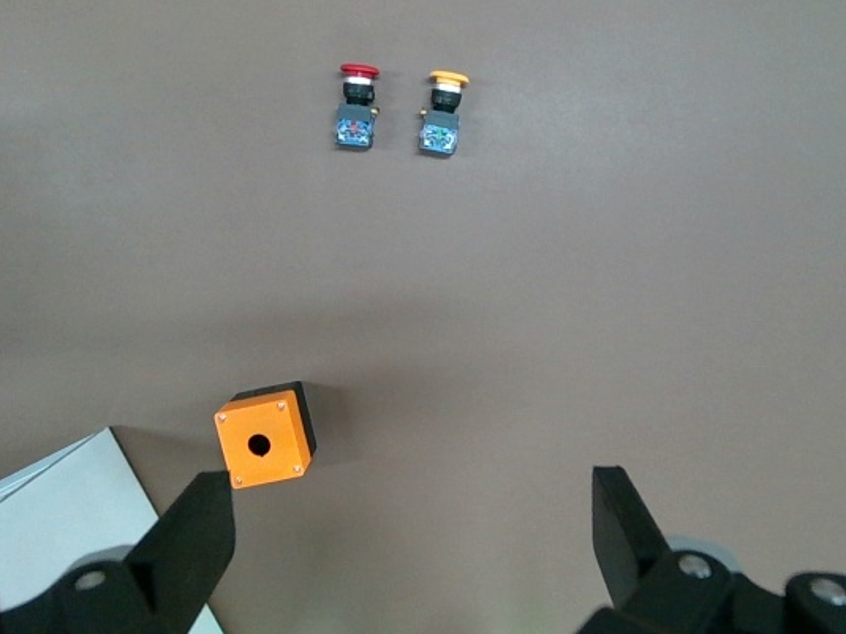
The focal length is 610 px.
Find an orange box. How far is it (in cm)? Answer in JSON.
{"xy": [264, 427], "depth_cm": 58.2}
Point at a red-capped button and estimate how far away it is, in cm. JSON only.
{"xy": [356, 68], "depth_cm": 58.4}
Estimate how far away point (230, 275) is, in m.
0.630
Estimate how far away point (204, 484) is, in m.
0.139
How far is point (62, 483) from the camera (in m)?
0.541
